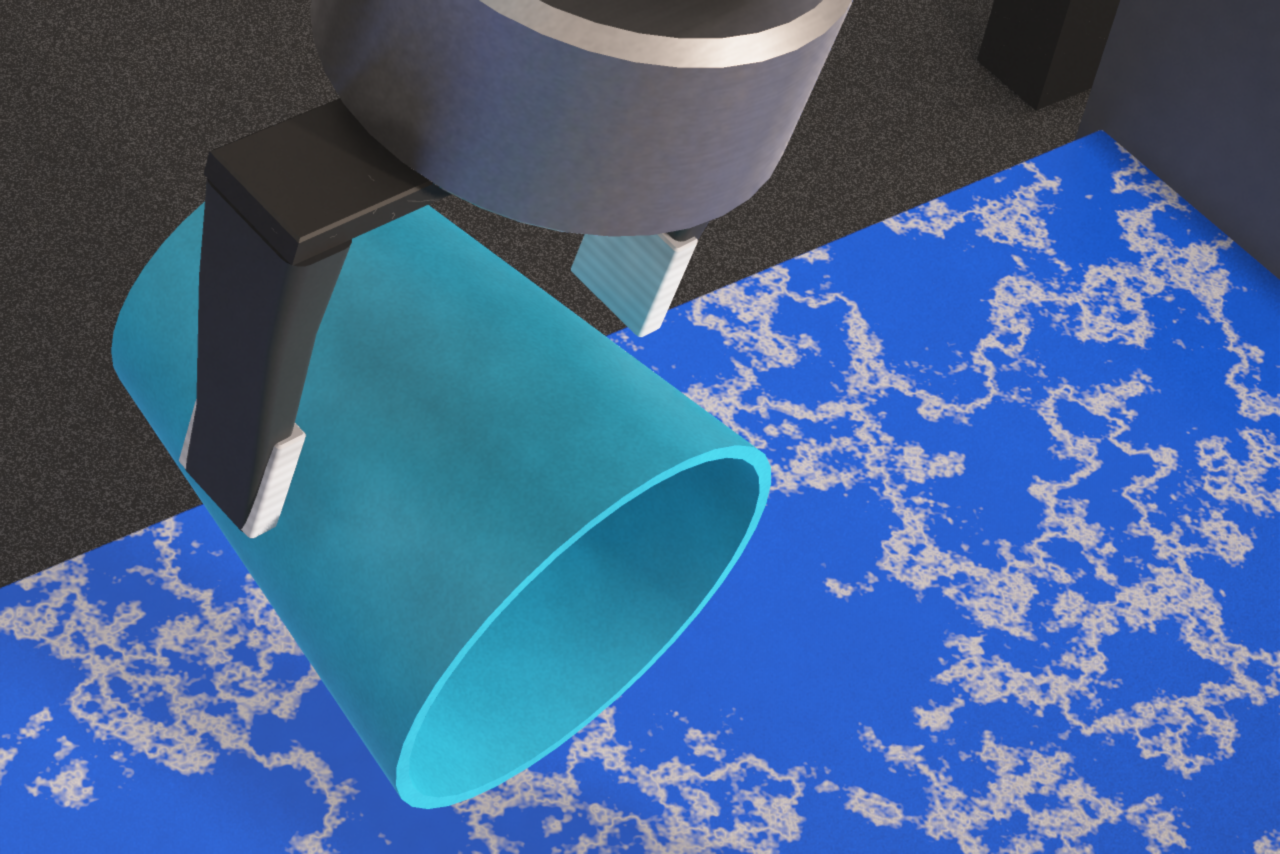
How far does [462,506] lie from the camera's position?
0.512 meters

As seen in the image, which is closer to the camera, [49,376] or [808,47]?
[808,47]

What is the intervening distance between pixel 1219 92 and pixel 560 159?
2.600 ft

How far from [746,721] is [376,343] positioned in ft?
1.621

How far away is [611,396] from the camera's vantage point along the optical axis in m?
0.527

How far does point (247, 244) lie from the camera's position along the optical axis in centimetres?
46.2

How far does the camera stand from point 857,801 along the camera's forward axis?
986 millimetres

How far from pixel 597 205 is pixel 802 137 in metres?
1.780

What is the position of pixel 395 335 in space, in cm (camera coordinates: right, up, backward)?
(-4.4, 1.6, -53.0)

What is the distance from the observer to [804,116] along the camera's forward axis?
2.246m

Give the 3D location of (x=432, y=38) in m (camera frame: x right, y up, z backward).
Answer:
(-0.031, 0.058, -0.447)

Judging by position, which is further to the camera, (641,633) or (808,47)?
(641,633)

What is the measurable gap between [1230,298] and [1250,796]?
258mm

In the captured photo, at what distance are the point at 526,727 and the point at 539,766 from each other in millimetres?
399

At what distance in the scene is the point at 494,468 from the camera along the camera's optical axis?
0.514m

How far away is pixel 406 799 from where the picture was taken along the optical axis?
1.776 ft

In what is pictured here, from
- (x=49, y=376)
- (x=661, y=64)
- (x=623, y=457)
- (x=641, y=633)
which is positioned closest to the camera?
(x=661, y=64)

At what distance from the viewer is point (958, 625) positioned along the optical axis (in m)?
1.049

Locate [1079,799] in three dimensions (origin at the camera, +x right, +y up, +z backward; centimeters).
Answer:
(14.8, -12.6, -100.1)

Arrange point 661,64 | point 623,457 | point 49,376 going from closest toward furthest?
1. point 661,64
2. point 623,457
3. point 49,376

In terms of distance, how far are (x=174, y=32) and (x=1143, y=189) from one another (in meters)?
1.130

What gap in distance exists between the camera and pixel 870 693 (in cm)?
102.0

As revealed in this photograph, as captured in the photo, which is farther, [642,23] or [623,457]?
[623,457]
